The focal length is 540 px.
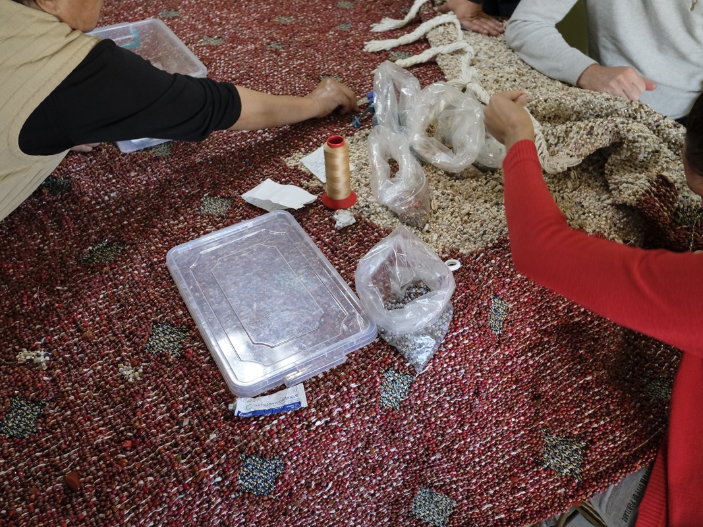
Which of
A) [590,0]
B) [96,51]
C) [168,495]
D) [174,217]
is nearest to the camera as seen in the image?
[168,495]

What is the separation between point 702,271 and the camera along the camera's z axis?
611 mm

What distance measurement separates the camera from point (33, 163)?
3.29 feet

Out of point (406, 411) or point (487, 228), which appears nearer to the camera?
point (406, 411)

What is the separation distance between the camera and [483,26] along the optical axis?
161 centimetres

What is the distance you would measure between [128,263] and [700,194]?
0.95 metres

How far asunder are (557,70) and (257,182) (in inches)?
30.9

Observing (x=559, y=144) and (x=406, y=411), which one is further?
(x=559, y=144)

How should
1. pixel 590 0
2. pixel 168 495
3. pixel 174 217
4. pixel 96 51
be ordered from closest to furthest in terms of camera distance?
pixel 168 495 < pixel 96 51 < pixel 174 217 < pixel 590 0

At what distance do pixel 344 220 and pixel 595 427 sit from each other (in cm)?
57

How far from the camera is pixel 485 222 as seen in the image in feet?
3.49

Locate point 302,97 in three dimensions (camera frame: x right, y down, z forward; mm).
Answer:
(-117, -398, 1304)

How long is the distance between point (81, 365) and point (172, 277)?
0.21 m

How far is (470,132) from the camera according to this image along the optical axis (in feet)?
3.68

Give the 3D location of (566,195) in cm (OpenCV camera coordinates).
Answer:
(43, -14, 109)

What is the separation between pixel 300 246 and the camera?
105 centimetres

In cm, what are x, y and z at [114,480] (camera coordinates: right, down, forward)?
(-33, 30, 76)

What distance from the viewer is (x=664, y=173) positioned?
100cm

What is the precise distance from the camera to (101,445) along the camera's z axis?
80 centimetres

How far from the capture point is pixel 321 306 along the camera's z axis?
0.94 meters

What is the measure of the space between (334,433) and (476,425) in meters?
0.22

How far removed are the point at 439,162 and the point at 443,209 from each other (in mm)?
115

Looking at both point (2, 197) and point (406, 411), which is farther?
point (2, 197)
